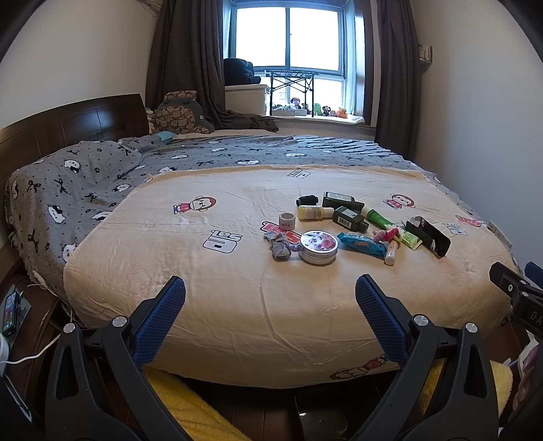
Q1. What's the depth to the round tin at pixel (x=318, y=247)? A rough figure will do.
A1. 341mm.

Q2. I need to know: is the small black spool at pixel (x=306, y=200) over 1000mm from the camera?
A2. No.

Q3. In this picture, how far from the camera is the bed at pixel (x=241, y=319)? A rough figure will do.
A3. 268mm.

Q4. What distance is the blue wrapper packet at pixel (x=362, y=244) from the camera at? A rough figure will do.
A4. 357mm.

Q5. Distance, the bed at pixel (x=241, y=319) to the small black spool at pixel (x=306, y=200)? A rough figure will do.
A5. 322mm.

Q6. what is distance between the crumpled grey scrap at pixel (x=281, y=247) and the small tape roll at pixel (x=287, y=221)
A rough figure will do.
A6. 79mm.

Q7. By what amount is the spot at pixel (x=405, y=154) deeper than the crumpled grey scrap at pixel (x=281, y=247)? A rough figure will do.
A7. 1278mm.

